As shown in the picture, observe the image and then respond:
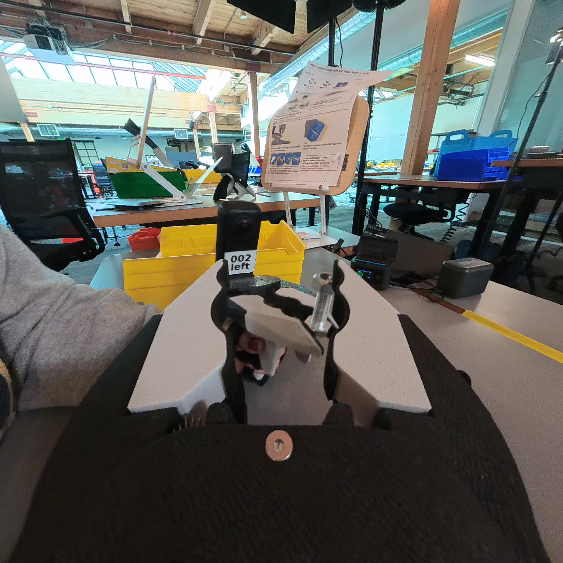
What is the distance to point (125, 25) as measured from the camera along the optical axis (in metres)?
4.143

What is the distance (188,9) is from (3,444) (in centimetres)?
639.3

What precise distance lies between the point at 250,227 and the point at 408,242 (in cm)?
47.5

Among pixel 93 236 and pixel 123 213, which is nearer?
pixel 123 213

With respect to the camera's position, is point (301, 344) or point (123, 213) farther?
point (123, 213)

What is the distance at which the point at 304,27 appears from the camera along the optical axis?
15.058 ft

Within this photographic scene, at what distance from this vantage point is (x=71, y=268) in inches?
91.91

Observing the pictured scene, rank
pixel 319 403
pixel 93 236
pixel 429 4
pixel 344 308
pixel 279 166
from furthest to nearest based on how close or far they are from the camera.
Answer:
pixel 429 4 → pixel 93 236 → pixel 279 166 → pixel 319 403 → pixel 344 308

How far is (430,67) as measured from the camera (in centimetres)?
218.5

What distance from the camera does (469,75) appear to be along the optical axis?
163.28 inches

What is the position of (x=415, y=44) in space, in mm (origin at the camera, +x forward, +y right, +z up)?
(3408, 1936, 3425)

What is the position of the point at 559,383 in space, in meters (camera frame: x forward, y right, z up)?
(0.264, 0.311, -0.114)

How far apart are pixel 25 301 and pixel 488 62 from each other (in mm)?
6087

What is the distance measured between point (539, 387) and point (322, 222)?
1.929 ft

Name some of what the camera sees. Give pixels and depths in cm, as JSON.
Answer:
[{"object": "wooden stand", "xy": [356, 141], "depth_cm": 59.1}, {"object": "bolt", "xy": [322, 300], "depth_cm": 14.4}]

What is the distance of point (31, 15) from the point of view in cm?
360.5

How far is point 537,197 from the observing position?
1.419 metres

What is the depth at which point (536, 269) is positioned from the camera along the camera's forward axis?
1996 millimetres
